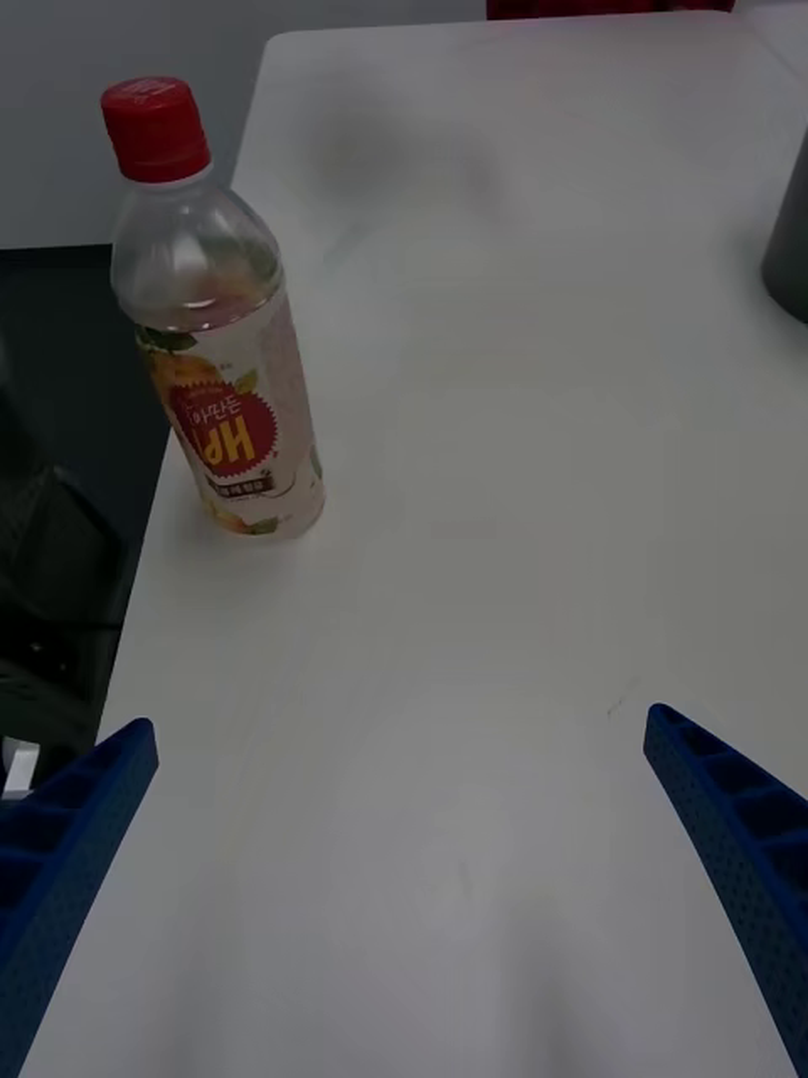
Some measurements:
Question: How wide do my fingers need to spread to hold the red cap?
Answer: 0.029 meters

Question: From the camera, how far is the red cap?
(A) 0.136 meters (B) 0.208 meters
Answer: B

Question: More than 0.034 meters wide: is that true of the bottle at x=209, y=305?
(A) No (B) Yes
Answer: B

Question: Length of the bottle at x=209, y=305 (longest side)?
(A) 0.205 meters (B) 0.113 meters
Answer: A

Question: Could you estimate how far the bottle at x=209, y=305 is from the camera?
(A) 0.454 meters (B) 0.242 meters
Answer: B

Question: Distance from the red cap at x=147, y=128 to the bottle at x=209, y=305?
(A) 0.099 meters (B) 0.171 meters (C) 0.057 meters
Answer: C

